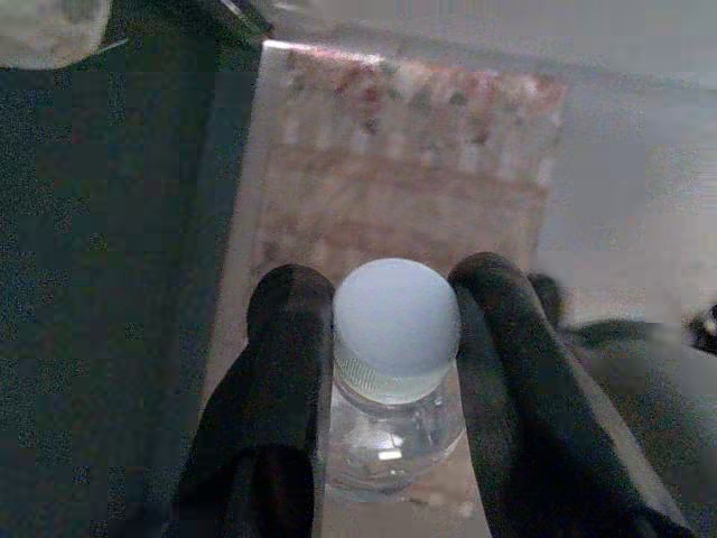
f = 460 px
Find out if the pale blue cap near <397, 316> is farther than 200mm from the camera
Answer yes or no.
No.
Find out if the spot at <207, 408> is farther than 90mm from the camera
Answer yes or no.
No.
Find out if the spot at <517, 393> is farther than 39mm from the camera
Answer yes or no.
Yes.
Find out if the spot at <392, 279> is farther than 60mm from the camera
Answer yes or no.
Yes.
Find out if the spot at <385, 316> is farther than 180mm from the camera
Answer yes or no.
No.
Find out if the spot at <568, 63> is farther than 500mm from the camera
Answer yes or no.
Yes.
